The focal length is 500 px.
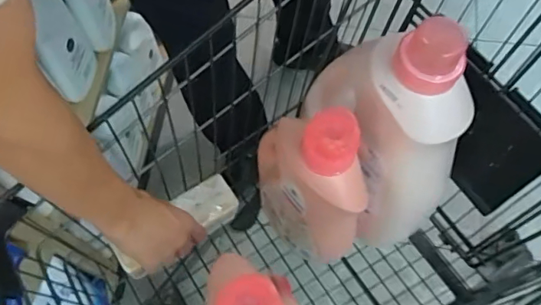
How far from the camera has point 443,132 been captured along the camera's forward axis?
0.515 m

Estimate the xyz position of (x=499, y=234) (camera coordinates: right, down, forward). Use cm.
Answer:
(30.8, 11.0, 67.3)

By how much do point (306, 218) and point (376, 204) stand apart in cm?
8.8

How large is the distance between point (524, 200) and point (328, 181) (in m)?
0.255

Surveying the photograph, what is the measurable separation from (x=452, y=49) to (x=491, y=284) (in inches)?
15.70

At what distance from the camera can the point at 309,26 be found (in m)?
0.859

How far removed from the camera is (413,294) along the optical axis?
0.725 meters

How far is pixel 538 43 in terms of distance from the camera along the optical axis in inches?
20.51

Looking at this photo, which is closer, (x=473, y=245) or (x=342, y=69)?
(x=342, y=69)

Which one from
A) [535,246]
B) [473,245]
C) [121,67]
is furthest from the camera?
[121,67]

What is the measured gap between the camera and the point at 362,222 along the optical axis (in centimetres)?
66.7

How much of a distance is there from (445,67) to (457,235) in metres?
0.342

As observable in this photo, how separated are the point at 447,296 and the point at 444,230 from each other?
0.316 feet

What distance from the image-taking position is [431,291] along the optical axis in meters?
0.733

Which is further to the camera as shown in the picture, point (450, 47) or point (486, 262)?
point (486, 262)

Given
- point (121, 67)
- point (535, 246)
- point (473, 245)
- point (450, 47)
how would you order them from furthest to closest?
point (121, 67)
point (473, 245)
point (535, 246)
point (450, 47)

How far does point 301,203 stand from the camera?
595mm

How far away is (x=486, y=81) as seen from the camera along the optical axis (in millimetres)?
585

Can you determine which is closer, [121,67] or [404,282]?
[404,282]

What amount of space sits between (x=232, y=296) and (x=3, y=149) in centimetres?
21.5

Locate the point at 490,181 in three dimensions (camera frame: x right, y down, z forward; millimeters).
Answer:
(279, 36, 632)

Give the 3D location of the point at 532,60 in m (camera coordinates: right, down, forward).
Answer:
(0.278, -0.098, 0.532)

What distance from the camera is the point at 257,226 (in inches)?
30.13
